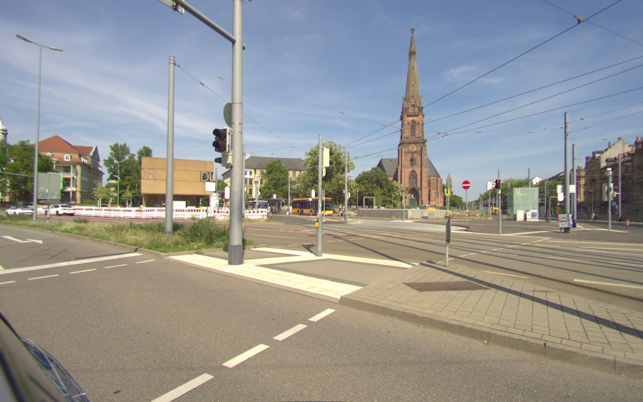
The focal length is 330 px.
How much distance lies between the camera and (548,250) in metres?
11.8

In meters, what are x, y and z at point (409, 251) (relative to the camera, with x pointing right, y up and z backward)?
(3.04, -1.66, -10.98)

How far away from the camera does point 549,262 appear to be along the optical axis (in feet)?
29.8

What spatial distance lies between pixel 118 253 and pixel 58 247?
109 inches

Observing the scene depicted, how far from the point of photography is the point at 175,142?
13450 mm

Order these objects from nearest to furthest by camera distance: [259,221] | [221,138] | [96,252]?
[221,138]
[96,252]
[259,221]

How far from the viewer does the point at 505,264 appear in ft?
27.3

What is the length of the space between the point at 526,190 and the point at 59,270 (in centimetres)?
4811

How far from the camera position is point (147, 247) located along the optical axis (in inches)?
386

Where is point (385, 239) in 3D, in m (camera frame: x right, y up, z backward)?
(3.25, -1.78, -15.66)

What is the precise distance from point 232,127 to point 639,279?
30.4ft

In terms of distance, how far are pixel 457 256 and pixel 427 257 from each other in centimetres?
95

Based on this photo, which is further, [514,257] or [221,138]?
[514,257]

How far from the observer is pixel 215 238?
11449 mm

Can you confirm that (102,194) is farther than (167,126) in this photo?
Yes

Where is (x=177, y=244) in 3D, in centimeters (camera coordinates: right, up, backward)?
(-434, -136, -1049)

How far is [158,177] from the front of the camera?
146 feet

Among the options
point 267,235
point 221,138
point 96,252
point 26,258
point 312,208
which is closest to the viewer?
point 221,138

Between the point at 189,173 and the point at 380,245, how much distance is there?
1543 inches

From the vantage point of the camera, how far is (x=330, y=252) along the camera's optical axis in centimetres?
1105

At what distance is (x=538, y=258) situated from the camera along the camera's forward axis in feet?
31.4

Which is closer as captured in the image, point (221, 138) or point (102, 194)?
point (221, 138)

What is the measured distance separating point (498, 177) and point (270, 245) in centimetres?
1383
